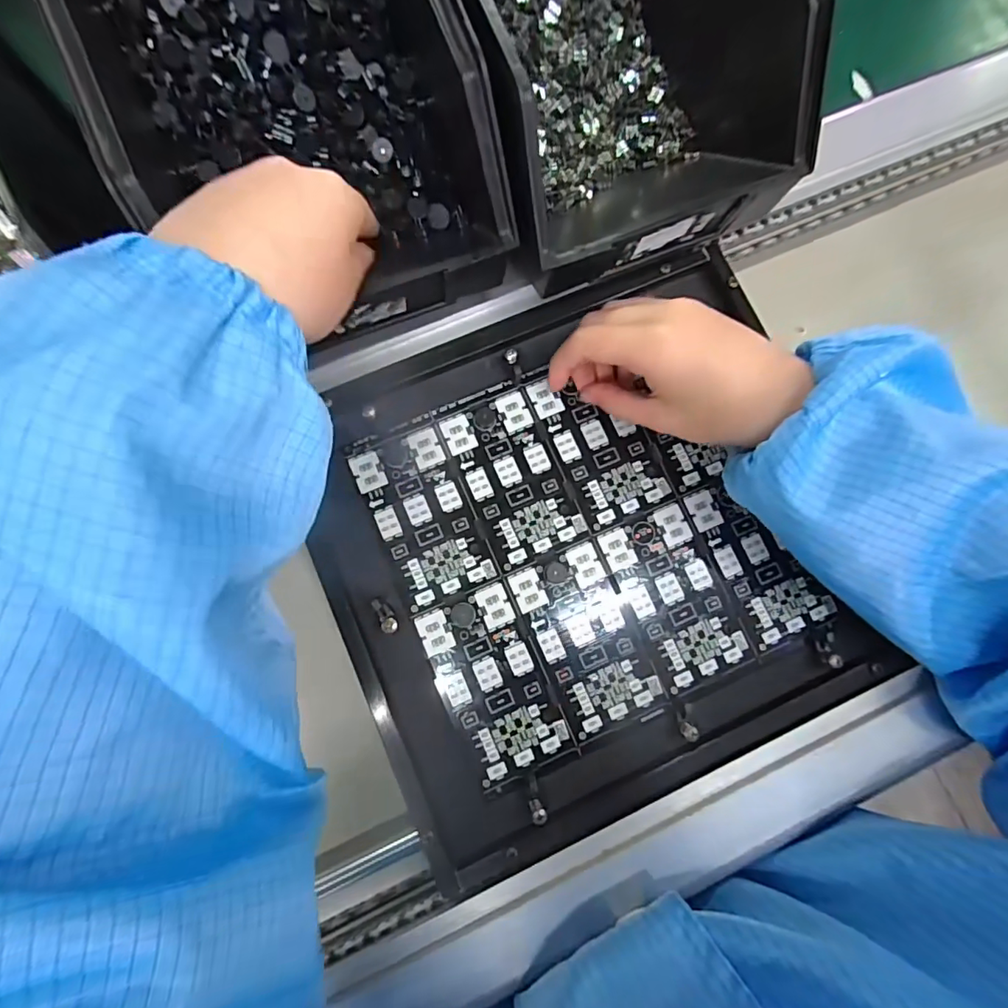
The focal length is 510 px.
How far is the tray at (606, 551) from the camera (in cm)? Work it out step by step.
Edge pixels: (433, 877), (912, 662)
Actual size ≈ 29.9 cm
Apparent size = √((912 − 433)² + (877 − 662)²) = 525 px
Distance from the camera = focal length × actual size / apparent size = 510 × 29.9 / 525 = 29.0 cm
